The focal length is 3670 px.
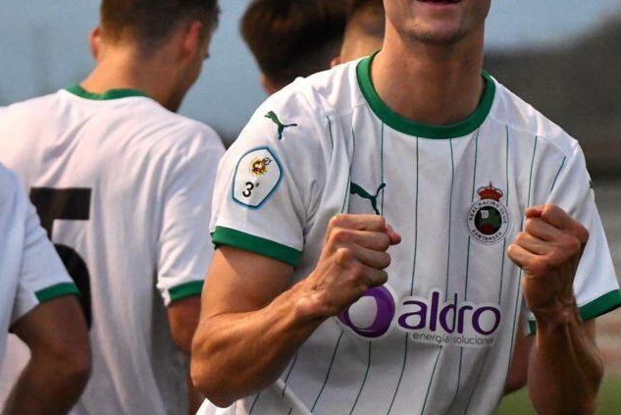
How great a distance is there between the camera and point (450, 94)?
804 centimetres

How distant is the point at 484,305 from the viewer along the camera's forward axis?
7.95 meters

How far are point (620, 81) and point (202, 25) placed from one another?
2636 inches

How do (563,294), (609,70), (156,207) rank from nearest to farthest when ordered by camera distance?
(563,294) → (156,207) → (609,70)

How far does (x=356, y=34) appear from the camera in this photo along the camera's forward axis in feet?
36.0

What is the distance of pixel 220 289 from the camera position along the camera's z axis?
302 inches

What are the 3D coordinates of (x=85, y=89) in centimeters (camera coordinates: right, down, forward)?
(-71, -37, 1152)

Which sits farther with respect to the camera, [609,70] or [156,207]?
[609,70]

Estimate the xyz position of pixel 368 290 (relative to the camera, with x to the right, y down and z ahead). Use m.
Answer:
(0.12, 0.17, 7.52)

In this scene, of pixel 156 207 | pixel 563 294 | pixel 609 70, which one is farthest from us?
pixel 609 70

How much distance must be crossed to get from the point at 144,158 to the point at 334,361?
3233 mm

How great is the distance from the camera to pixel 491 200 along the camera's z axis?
26.3 feet

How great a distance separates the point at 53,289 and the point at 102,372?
3.86 feet

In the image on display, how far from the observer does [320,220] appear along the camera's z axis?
780 cm

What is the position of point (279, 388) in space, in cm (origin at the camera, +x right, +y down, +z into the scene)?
(-7, 39, 785)

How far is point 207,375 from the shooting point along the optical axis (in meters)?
7.57

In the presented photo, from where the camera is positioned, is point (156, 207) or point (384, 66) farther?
point (156, 207)

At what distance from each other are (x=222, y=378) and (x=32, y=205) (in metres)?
3.26

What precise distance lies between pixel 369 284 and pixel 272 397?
0.91m

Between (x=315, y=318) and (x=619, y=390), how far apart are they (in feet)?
146

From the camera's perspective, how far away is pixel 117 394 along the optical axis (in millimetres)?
10949

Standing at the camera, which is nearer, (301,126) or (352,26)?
(301,126)

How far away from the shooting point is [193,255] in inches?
421
